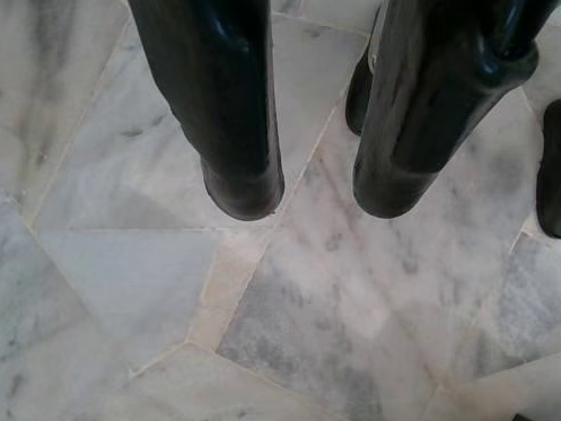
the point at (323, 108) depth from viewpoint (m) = 0.627
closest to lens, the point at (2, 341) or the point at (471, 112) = point at (471, 112)
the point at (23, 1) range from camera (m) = 0.664
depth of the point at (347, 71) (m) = 0.621
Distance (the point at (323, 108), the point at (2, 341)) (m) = 0.580
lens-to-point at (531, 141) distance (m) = 0.596
